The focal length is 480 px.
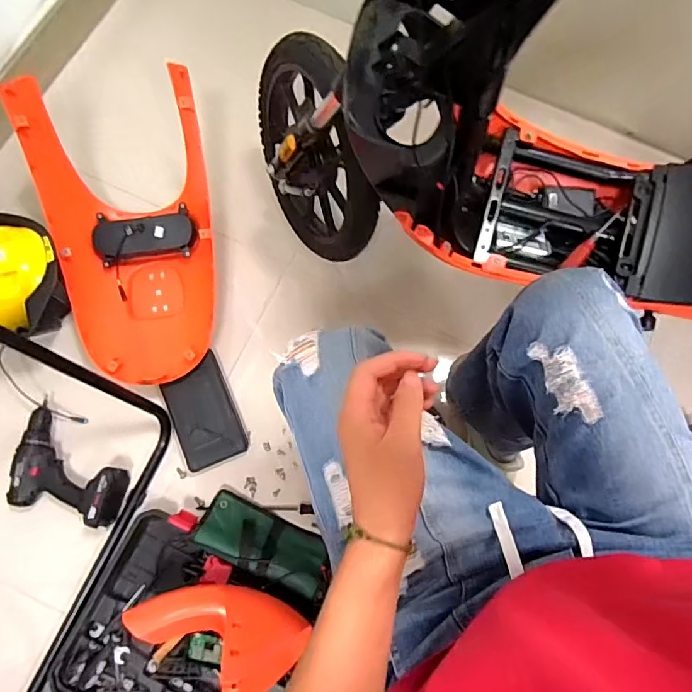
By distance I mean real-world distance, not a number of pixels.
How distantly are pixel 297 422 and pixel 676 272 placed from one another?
0.68 meters

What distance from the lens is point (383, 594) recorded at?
0.32 m

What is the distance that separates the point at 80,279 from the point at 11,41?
1.911ft

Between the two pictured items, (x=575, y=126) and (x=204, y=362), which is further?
(x=575, y=126)

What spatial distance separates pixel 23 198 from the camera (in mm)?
1202

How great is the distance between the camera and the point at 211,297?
979 millimetres

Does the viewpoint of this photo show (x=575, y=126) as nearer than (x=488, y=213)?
No

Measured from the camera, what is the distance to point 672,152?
3.896 ft

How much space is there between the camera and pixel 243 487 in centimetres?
93.4

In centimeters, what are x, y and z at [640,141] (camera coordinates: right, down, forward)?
(73.5, -50.7, 123.1)

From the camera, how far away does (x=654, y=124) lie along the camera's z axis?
1.19 m

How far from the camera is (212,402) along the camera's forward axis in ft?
3.14

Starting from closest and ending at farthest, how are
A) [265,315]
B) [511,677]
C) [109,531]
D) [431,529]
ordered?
[511,677] → [431,529] → [109,531] → [265,315]

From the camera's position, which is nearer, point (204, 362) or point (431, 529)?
point (431, 529)

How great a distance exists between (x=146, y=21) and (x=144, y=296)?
733 millimetres

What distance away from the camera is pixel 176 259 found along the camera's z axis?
1034 millimetres

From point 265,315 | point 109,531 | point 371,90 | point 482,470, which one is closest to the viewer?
point 482,470

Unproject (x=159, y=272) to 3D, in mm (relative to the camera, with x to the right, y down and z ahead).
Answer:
(-406, -157, 1070)

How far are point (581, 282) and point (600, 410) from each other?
144mm

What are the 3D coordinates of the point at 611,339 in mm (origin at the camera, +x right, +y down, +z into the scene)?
(273, -6, 498)

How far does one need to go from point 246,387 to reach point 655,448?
747 mm

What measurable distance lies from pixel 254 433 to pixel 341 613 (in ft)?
2.25

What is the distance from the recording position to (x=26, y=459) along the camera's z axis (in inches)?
35.39
